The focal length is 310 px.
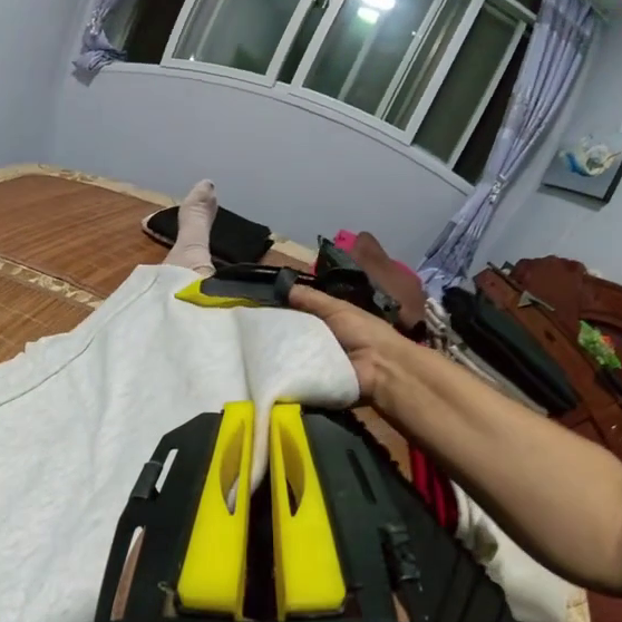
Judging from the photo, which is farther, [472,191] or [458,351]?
[472,191]

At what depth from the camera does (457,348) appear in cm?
60.6

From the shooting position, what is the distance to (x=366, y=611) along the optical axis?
0.04 m

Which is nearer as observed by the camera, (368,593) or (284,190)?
(368,593)

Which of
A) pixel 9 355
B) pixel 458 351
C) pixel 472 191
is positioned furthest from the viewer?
pixel 472 191

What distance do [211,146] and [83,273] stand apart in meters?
1.57

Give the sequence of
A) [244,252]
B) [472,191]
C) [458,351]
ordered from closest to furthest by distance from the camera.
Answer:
[458,351]
[244,252]
[472,191]

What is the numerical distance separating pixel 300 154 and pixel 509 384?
1.69 m

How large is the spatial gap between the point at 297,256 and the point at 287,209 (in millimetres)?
926

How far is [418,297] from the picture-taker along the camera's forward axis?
734 millimetres

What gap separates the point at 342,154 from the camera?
1816 mm

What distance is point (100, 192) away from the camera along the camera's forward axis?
101.7 centimetres

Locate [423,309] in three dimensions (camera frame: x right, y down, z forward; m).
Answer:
(0.249, -0.013, 0.696)

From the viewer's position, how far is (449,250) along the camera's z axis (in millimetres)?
1810

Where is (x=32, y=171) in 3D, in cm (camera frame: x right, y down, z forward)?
(-118.2, -76.2, 104.7)

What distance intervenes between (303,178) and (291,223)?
0.28 m

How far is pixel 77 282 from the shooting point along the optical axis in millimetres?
524

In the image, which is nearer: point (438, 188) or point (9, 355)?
point (9, 355)

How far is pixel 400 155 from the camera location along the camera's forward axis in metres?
1.80

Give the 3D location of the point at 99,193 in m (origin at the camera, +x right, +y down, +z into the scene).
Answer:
(-0.747, -0.498, 1.004)

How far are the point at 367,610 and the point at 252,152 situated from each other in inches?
82.08

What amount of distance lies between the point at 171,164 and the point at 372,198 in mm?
1246

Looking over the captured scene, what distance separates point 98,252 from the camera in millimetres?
650
